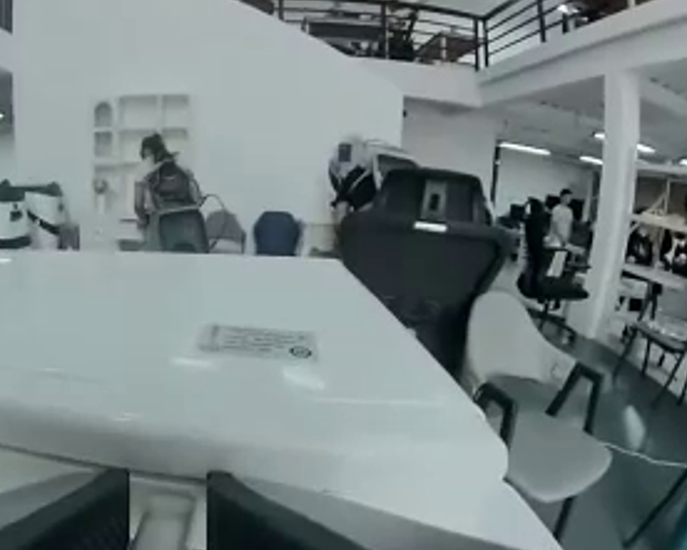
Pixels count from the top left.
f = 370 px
### What's the range from the camera to the surface at (309,83)? Give it in metres. Digits only.
3.49

### What's the range from the camera to the surface at (23,222)? Give it in metres. Digits only.
2.24

### What's the range from the camera to the surface at (26,172)? Give it in metres. Digits only.
2.66

### What's the range from the camera to the surface at (175,16)? Give it in metres. Digits only.
2.88

